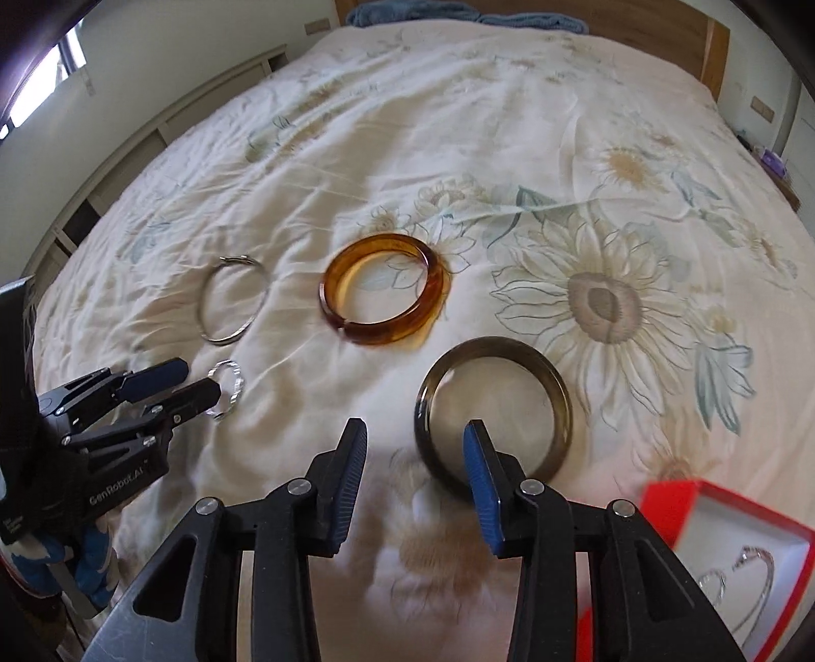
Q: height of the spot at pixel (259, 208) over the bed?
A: 2.2 cm
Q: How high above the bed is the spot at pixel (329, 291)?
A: 0.0 cm
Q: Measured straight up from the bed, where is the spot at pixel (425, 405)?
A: 1.6 cm
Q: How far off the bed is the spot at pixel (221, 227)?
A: 2.4 cm
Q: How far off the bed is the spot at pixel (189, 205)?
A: 1.7 cm
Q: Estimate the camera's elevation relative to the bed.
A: 14.4 cm
